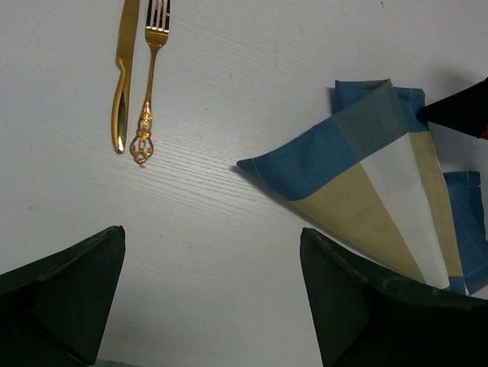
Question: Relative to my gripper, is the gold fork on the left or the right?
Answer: left

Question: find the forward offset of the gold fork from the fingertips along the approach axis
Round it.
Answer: 0.31 m

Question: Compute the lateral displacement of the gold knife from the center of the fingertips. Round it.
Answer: left 0.11 m

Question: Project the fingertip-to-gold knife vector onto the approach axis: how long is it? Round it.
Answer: 0.20 m

